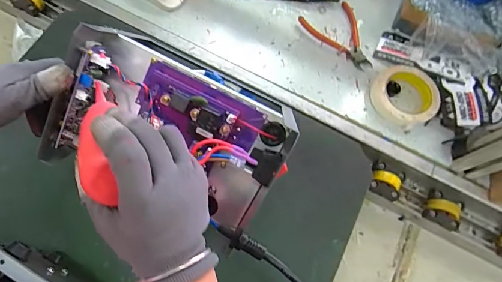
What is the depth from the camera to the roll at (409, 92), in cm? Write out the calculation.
Opposite edges: (368, 96), (440, 96)
Physical size across the line of sight ≈ 12.2 cm
Size in the image = 440 - 368 = 72 px
Focal length ≈ 340 px
Distance from the camera = focal length · physical size / size in the image = 340 · 12.2 / 72 = 57.6 cm
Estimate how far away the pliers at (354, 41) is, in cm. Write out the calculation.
Opposite edges: (341, 2), (363, 66)
Physical size across the line of sight ≈ 12.4 cm
Size in the image = √((363 - 341)² + (66 - 2)²) = 68 px
Distance from the camera = focal length · physical size / size in the image = 340 · 12.4 / 68 = 62.0 cm
